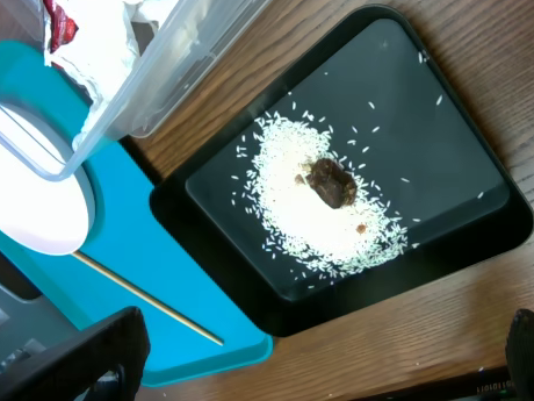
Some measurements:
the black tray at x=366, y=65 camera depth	0.264 meters.
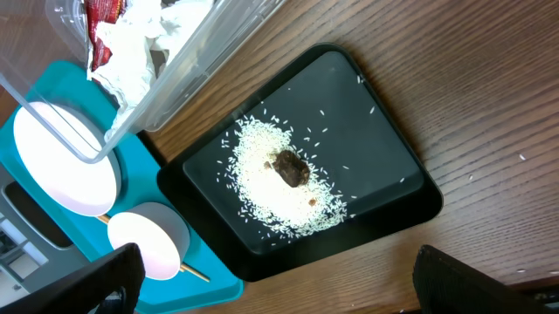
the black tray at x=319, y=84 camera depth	0.273 meters.
